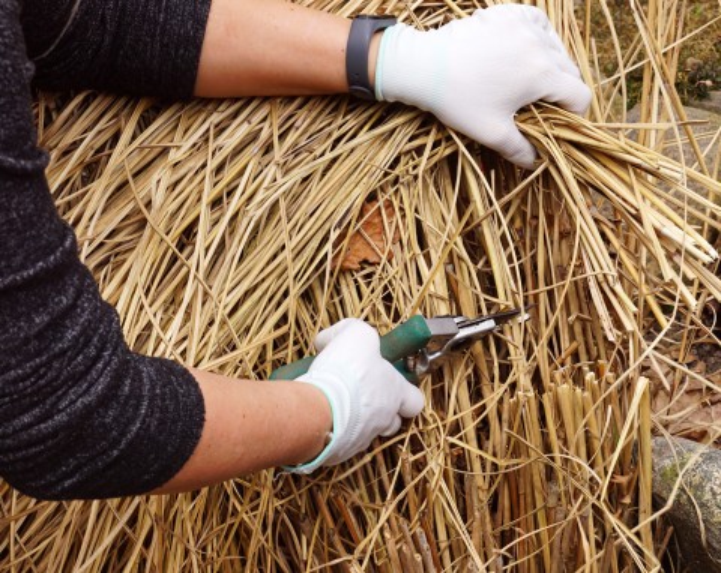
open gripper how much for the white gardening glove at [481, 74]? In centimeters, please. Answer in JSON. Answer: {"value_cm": 10.3}
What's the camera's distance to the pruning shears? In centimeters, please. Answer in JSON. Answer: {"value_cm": 97.5}
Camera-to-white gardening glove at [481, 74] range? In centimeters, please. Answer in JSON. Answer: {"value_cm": 103.3}
